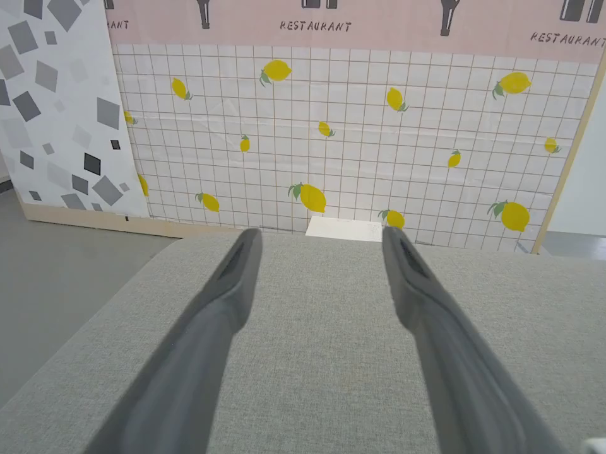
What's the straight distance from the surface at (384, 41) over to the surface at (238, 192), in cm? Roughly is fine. about 58 cm
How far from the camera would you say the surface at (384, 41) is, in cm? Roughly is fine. about 71 cm
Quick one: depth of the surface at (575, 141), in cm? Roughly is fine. about 74 cm
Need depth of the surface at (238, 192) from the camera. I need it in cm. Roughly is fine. about 97 cm
